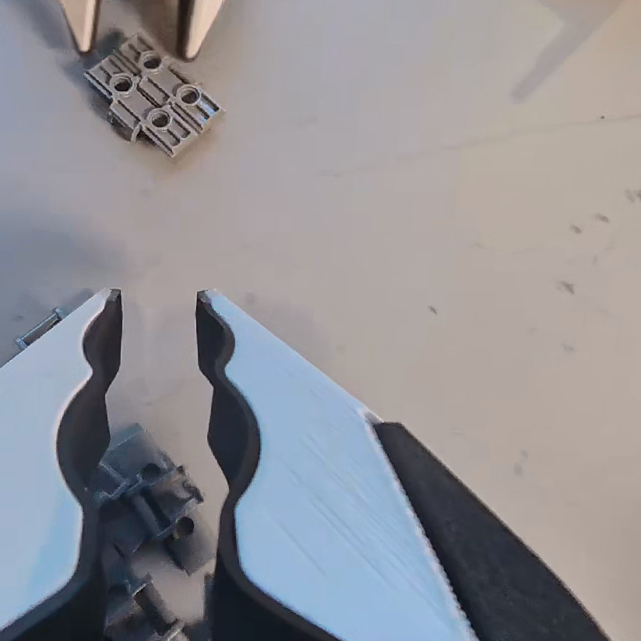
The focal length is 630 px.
**Camera distance of the surface at (270,304), in inches? Return JSON.**
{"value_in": 7.2}

**Tell me the distance from the viewpoint to the surface at (62,149). Answer in inches. Return JSON.**
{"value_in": 7.0}

**Along the viewing direction, how far away is the surface at (442,11), in inches? Return JSON.**
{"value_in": 9.2}

**Identify the one closer to the camera: the surface at (183,88) or the surface at (427,601). Return JSON.**
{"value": "surface at (427,601)"}

**From the surface at (183,88), how far is the surface at (244,515), in inches? Return JSON.**
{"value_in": 5.9}

